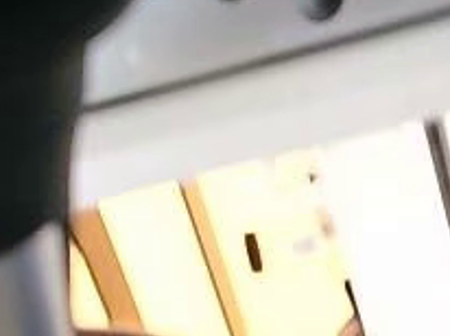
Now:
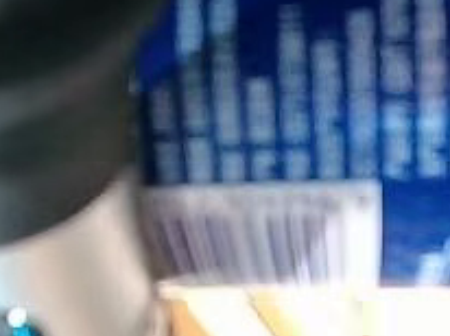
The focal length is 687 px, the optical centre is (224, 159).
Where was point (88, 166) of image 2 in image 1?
on the gripper
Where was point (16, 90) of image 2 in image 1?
moved
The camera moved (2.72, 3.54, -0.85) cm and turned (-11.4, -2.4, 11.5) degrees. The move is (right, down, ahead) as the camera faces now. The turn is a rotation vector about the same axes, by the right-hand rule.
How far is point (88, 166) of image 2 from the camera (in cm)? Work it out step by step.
In image 1: it moves with the camera, so can't triangulate
Estimated depth: about 7.9 cm
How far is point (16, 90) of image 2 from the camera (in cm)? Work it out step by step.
In image 1: it moved, so can't triangulate
Estimated depth: about 6.5 cm
